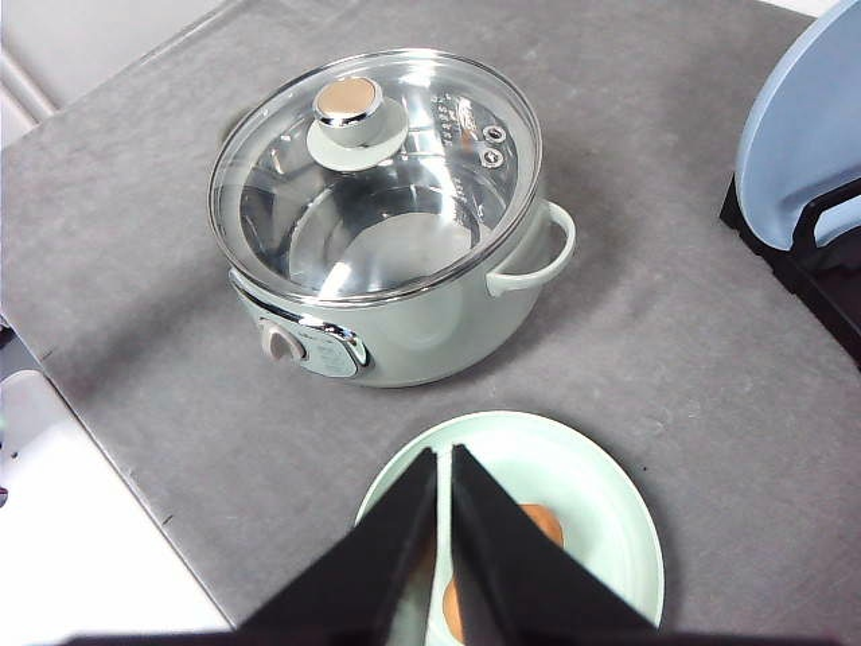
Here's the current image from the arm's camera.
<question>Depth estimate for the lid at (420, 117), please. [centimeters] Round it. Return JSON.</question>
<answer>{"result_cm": 50}</answer>
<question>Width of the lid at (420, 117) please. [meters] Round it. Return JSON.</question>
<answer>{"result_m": 0.24}</answer>
